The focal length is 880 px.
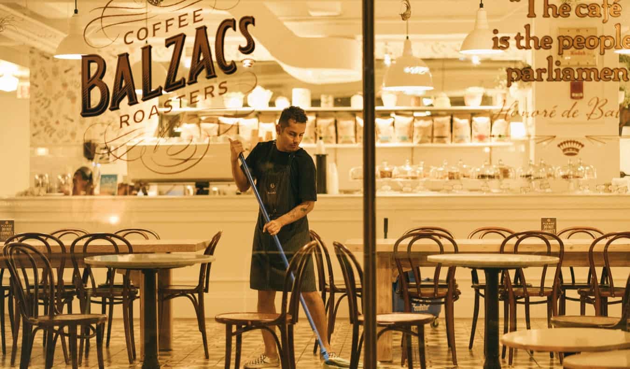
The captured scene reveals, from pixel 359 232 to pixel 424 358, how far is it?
2.76 feet

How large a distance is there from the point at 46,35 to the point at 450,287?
3040mm

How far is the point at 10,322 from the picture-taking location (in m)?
5.67

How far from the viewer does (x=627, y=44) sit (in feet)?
21.3

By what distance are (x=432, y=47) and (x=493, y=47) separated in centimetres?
97

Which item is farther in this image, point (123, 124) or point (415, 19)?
point (415, 19)

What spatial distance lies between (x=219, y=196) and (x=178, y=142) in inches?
23.3

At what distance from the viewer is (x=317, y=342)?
5250 mm

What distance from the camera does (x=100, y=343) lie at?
16.4 feet

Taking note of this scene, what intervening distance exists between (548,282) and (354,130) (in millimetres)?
1906

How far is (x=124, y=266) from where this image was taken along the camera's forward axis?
4414mm

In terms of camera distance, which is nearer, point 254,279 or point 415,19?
point 254,279

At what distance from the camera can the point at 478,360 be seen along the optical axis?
550 cm

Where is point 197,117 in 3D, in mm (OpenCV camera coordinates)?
(-738, -418, 5504)

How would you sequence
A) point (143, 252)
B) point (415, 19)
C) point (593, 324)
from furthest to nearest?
1. point (415, 19)
2. point (143, 252)
3. point (593, 324)

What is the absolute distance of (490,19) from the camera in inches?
255

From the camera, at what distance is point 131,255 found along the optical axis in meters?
4.93

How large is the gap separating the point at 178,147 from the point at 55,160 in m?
0.92

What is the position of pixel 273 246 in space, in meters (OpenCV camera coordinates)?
(-0.25, 0.37, 5.21)

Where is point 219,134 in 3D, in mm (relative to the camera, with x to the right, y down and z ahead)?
(-611, -318, 5605)

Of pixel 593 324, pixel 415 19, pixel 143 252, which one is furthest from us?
pixel 415 19

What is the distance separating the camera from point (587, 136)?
7156 millimetres

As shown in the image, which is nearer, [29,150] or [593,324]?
[593,324]
